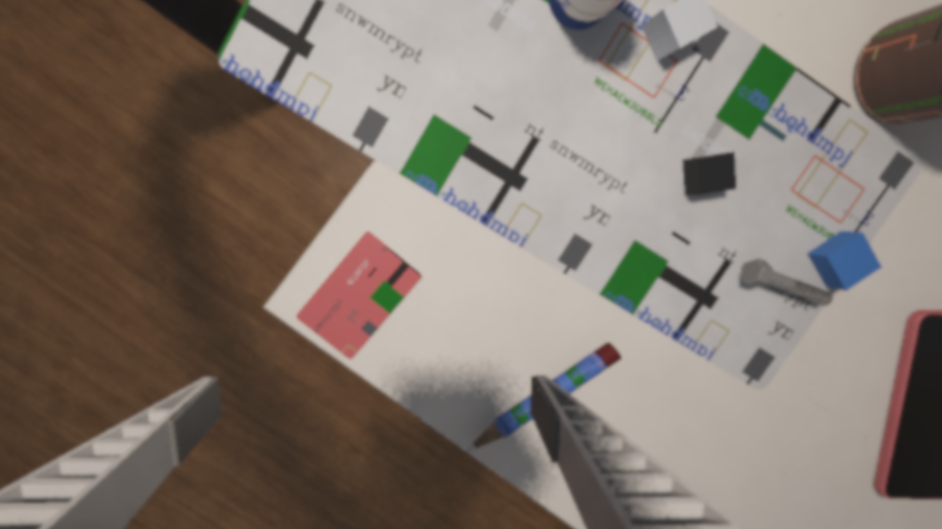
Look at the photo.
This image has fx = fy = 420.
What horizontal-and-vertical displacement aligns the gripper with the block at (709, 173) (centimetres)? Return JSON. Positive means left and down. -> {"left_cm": -22, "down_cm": -7}
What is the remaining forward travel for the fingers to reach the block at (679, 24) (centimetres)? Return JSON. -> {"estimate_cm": 17}
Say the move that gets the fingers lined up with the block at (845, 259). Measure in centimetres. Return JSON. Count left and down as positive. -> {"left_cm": -32, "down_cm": 0}
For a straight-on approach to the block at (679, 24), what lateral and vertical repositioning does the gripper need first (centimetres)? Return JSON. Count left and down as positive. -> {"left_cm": -18, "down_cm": -16}
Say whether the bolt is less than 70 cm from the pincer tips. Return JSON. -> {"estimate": true}
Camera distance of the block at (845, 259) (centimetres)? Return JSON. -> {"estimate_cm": 31}
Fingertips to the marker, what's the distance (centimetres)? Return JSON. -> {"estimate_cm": 23}
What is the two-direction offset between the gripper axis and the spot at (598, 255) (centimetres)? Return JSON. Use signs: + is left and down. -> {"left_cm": -15, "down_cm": 0}
